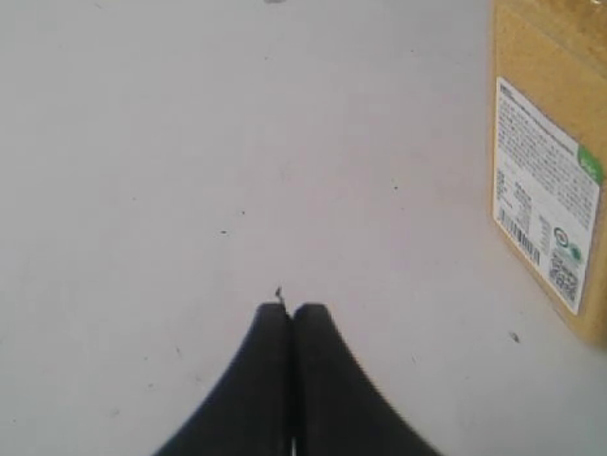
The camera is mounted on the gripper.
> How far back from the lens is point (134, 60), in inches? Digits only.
19.4
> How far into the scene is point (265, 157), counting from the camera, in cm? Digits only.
37.9
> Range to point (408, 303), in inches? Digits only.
11.3
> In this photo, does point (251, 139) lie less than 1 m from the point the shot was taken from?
yes
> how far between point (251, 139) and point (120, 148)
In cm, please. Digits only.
9.0
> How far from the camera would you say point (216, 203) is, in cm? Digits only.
35.8
